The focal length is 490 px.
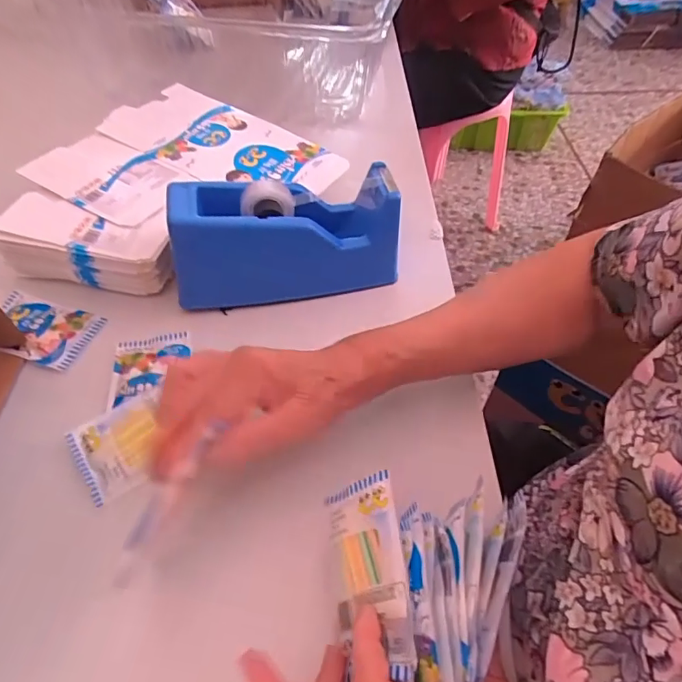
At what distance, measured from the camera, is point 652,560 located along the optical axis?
0.21m

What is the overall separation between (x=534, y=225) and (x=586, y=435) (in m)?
1.06

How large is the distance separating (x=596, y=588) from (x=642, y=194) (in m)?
1.04

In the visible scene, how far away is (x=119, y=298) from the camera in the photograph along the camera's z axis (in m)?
0.46

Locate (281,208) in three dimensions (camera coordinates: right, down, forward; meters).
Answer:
(-0.052, -0.113, 0.417)

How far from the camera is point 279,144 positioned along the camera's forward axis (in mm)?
568

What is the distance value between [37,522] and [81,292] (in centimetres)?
21.1

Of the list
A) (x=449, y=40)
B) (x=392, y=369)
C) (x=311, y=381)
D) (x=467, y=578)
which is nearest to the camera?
(x=467, y=578)

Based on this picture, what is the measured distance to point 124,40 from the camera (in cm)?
72.6

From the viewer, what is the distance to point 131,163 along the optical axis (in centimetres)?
50.5

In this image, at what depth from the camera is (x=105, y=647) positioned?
1.059 feet

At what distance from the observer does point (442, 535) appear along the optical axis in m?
0.27

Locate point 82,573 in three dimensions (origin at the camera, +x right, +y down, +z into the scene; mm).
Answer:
(-187, 167, 344)

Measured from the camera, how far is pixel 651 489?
0.702 ft

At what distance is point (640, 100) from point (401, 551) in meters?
2.48

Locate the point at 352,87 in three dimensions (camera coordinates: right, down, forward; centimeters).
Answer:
(1.5, -34.6, 67.0)

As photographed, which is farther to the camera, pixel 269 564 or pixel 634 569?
pixel 269 564

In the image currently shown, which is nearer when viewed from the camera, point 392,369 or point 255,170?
point 392,369

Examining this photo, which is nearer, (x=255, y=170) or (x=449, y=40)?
(x=255, y=170)

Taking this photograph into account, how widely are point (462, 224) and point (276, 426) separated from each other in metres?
1.41

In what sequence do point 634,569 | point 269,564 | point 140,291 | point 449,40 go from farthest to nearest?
point 449,40 → point 140,291 → point 269,564 → point 634,569

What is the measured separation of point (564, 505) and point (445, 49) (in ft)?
3.25

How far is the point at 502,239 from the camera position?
152.8 centimetres
